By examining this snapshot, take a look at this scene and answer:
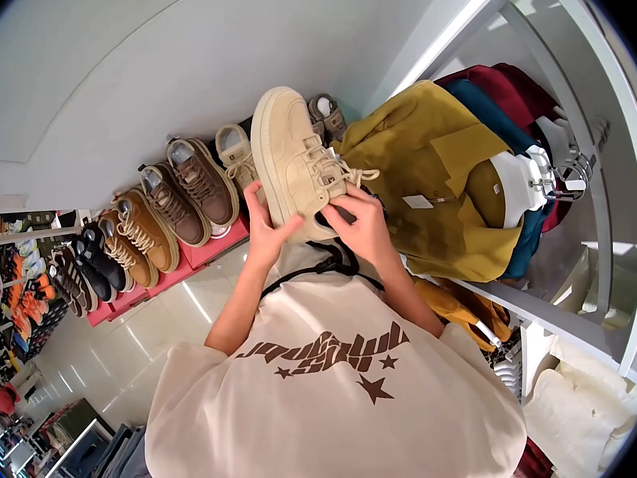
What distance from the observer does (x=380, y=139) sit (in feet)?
1.675

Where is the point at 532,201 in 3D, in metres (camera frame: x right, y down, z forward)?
(0.315, -0.056, 0.254)

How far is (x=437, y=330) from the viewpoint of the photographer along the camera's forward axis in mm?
418

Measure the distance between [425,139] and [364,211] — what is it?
0.214m

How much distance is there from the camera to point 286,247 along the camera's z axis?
0.592 meters

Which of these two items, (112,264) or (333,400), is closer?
(333,400)

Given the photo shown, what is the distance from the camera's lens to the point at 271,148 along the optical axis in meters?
0.341

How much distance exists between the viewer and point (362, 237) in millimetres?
372

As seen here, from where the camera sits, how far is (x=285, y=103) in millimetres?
319

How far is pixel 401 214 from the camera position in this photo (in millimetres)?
809

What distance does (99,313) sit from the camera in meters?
0.623

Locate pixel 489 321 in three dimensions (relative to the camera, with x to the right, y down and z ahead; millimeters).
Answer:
(726, 338, 813)

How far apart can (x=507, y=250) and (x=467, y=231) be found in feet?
0.300

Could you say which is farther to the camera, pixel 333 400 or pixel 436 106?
pixel 436 106

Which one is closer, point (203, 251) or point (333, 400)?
point (333, 400)

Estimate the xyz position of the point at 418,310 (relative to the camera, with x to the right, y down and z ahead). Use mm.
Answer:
(189, 132, 422)

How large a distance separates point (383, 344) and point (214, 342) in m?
0.309

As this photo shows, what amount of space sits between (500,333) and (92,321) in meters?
1.665

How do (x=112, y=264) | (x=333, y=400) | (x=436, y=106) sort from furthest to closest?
(x=112, y=264), (x=436, y=106), (x=333, y=400)

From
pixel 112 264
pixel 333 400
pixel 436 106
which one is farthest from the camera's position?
pixel 112 264

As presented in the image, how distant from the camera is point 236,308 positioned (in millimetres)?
413

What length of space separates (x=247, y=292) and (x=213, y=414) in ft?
0.813

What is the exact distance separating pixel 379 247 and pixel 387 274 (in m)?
0.059
